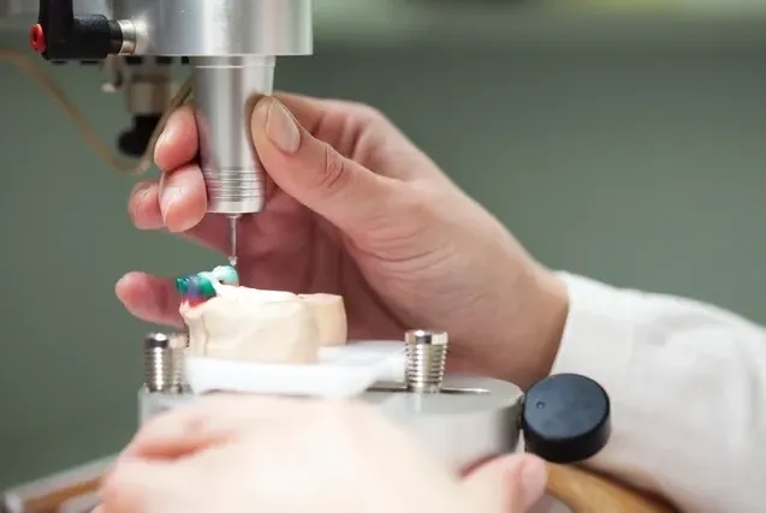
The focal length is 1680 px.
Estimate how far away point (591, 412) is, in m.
0.503
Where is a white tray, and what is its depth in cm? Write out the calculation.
Position in the image: (303, 380)
Opposite edges: (188, 380), (404, 363)
Apparent size = sqrt((404 - 188)^2 + (380 - 363)^2) = 217 px
True size ≈ 6.2 cm
Depth = focal length * true size / apparent size = 1680 * 6.2 / 217 = 48.0 cm
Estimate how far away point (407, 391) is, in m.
0.498
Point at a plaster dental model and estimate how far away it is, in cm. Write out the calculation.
Position in the image: (257, 320)
Opposite edges: (180, 308), (346, 335)
Apparent size = sqrt((346 - 180)^2 + (335 - 308)^2) = 168 px
True size ≈ 4.9 cm
Depth = focal length * true size / apparent size = 1680 * 4.9 / 168 = 49.0 cm
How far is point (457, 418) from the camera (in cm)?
47.8
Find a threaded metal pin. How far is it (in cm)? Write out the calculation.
Position in the image: (425, 359)
Opposite edges: (423, 392), (426, 329)
Apparent size = sqrt((426 - 423)^2 + (392 - 329)^2) = 63 px
True size ≈ 1.9 cm
Depth = focal length * true size / apparent size = 1680 * 1.9 / 63 = 50.7 cm
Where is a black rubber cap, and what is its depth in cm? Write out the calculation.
Position in the image: (565, 418)
Opposite edges: (529, 452), (600, 387)
Apparent size = sqrt((600 - 529)^2 + (452 - 387)^2) = 96 px
True size ≈ 2.9 cm
Depth = focal length * true size / apparent size = 1680 * 2.9 / 96 = 50.8 cm
